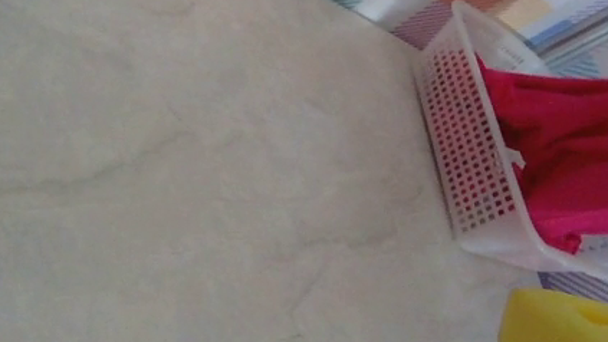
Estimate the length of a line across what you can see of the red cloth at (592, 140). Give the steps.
Physical size ≈ 15.7 cm
Opposite edges: (592, 81), (592, 233)
Apparent size = 233 − 81 = 152 px
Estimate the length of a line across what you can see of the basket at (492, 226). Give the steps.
Physical size ≈ 32.3 cm
Opposite edges: (446, 26), (551, 270)
Apparent size = √((551 − 446)² + (270 − 26)²) = 266 px
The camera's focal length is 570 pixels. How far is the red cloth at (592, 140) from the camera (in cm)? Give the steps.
Distance from the camera = focal length × physical size ÷ apparent size = 570 × 15.7 ÷ 152 = 58.9 cm
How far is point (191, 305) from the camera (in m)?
0.397
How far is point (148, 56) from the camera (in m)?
0.482
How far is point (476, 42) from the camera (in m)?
0.798
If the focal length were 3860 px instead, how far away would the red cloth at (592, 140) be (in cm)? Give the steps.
Distance from the camera = focal length × physical size ÷ apparent size = 3860 × 15.7 ÷ 152 = 398.7 cm
